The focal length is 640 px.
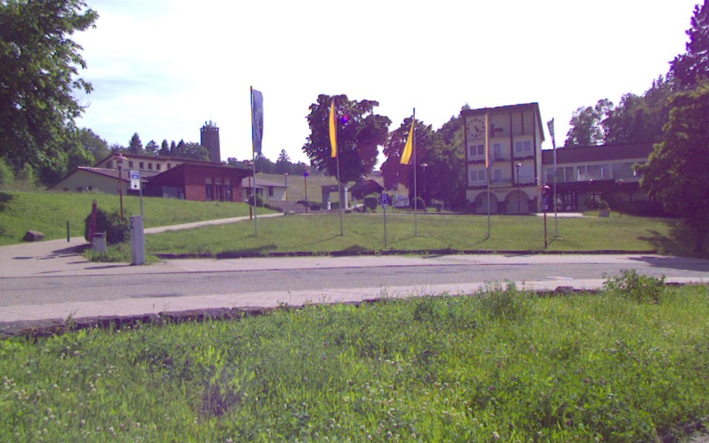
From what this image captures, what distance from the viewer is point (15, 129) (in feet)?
84.1

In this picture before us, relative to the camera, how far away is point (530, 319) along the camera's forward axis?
7.71 meters

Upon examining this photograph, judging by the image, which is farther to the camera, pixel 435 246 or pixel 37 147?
pixel 435 246

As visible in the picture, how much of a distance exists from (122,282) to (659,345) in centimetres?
1195

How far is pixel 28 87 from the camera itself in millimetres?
26310

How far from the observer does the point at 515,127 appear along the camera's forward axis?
79.7 metres

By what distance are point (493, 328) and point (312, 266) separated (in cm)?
1597

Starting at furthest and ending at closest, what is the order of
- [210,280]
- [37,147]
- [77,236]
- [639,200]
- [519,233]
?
[639,200]
[519,233]
[77,236]
[37,147]
[210,280]

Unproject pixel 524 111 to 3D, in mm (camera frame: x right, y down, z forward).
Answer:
(19557, -12358, 79321)

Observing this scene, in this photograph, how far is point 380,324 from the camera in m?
6.58

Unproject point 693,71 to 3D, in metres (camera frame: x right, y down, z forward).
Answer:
(30.98, -13.38, 64.97)

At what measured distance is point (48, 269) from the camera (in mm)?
17248

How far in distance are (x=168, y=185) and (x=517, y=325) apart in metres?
69.6

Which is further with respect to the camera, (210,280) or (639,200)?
(639,200)

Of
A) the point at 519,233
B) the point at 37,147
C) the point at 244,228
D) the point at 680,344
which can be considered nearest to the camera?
the point at 680,344

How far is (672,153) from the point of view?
39.0 metres

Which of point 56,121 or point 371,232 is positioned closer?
point 56,121

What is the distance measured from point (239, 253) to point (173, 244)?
2.92 meters

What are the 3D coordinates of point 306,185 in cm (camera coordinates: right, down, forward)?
(-488, -340, 6312)

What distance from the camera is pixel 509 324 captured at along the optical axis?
7.30 meters

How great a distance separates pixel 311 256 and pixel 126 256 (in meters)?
9.07

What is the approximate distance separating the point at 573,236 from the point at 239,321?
37.4 meters

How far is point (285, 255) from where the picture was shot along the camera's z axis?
2777 cm
